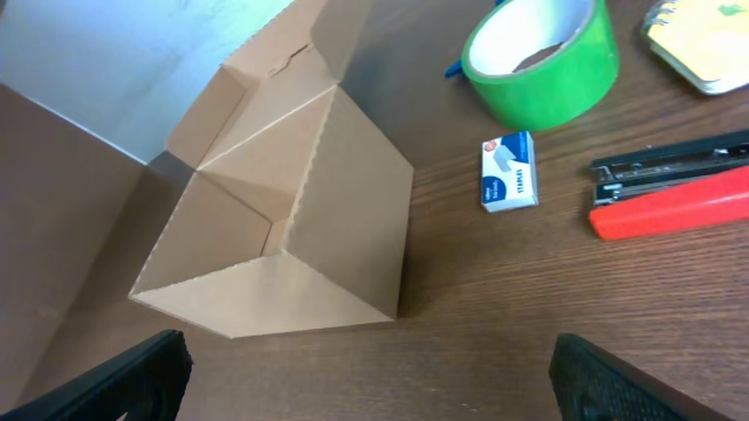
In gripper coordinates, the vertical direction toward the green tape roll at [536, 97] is up.
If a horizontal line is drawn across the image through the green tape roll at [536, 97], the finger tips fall below it.
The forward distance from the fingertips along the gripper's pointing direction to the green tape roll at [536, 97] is 17.5 cm.
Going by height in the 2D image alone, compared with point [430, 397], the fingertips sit higher.
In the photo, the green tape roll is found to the right of the gripper.
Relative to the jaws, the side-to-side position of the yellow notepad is 18.0 cm to the right.
